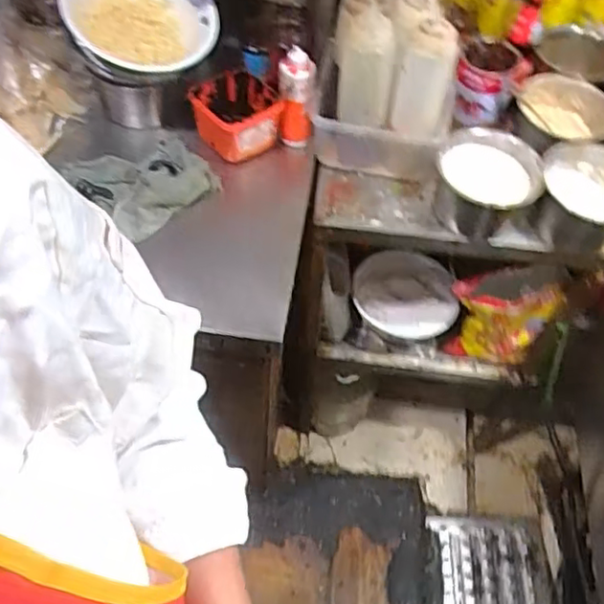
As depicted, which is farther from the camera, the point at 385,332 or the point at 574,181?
the point at 385,332

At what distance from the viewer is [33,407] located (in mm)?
268

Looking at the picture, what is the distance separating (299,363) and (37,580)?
112.7 cm

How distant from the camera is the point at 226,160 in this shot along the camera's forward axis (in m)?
1.033

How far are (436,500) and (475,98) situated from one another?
95.8cm

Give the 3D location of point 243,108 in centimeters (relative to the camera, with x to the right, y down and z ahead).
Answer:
(-9.7, -32.2, 107.4)

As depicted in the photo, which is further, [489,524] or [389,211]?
[489,524]

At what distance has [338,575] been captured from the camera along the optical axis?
1.412 metres

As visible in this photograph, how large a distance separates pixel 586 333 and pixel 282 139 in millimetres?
619

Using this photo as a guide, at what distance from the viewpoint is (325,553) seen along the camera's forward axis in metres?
1.430

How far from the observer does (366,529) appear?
1484 mm

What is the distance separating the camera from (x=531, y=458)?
1577mm

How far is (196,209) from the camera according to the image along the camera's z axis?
0.965 m

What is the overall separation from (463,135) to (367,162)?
0.503ft

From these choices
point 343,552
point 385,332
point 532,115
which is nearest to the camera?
point 532,115

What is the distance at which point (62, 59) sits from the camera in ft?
3.468

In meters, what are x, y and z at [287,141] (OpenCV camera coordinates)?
(-0.023, -0.261, 1.046)

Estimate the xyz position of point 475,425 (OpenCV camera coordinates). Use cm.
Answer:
(44.3, 31.6, 163.4)

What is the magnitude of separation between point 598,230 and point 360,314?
0.501 m

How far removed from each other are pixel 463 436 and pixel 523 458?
0.498 feet

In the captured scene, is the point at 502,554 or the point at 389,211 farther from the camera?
the point at 502,554

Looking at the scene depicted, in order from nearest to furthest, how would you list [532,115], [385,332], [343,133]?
[343,133], [532,115], [385,332]

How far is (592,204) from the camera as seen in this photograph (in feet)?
3.530
